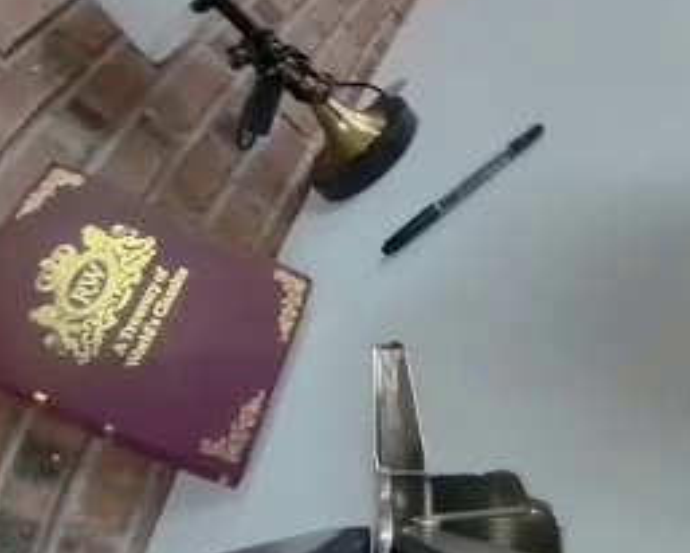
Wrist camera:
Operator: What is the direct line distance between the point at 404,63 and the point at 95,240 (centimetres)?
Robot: 48.7 cm
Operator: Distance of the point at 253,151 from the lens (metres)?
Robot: 0.449 m
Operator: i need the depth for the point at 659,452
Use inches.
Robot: 4.3 in
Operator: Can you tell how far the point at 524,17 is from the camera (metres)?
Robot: 0.401 m
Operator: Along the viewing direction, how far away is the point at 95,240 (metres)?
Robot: 0.257 m
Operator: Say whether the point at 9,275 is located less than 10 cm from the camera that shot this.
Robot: no
